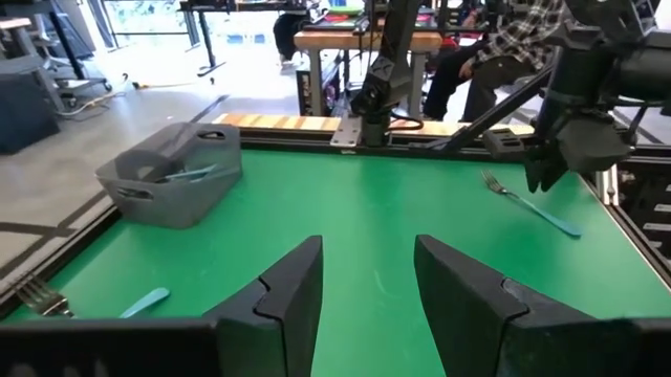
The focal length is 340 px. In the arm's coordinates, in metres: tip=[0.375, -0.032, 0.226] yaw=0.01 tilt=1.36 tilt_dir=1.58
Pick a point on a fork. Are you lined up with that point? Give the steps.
Fork: at (45, 302)
Going straight down, the gripper lands: below the image
Error right in the image ≈ -0.340 m
Error up in the image ≈ 0.168 m
Image right, in the arm's axes = (cos(yaw), sin(yaw)) = (cos(0.01), sin(0.01)) = (1.000, 0.010)
Image up, in the arm's axes = (-sin(yaw), cos(yaw)) = (-0.010, 1.000)
Move = error right × image right + error up × image up = -0.340 × (1.000, 0.010) + 0.168 × (-0.010, 1.000) = (-0.342, 0.165) m
Target = tip + move = (0.375, -0.032) + (-0.342, 0.165) = (0.033, 0.133) m
Length of the move = √((-0.342)² + 0.165²) = 0.380 m
Lined up (within 0.02 m)? 0.380 ≥ 0.02, so no
